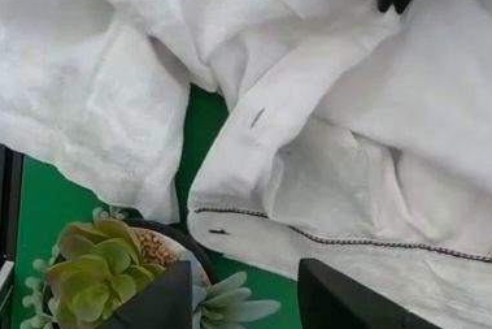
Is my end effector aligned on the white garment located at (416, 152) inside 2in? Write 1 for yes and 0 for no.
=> 0
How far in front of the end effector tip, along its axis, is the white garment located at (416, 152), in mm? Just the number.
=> 132
